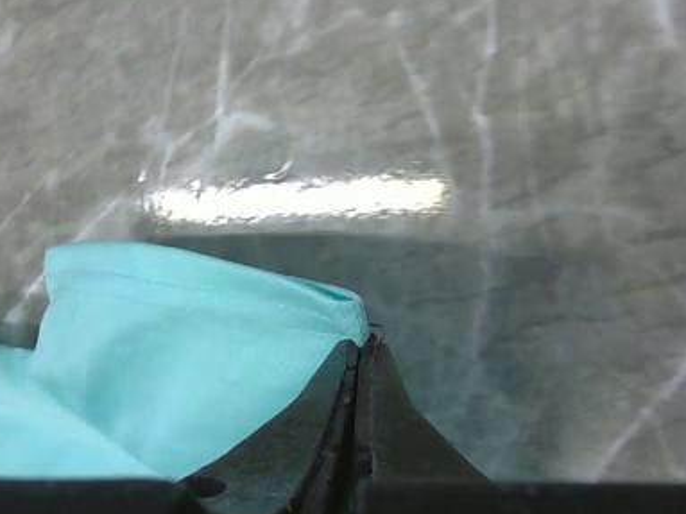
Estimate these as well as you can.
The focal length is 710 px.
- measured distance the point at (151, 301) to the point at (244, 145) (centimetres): 8.5
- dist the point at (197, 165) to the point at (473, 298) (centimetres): 11.1
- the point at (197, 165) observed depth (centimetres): 25.8
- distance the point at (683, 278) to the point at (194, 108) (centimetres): 17.3
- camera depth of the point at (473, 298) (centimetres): 21.8
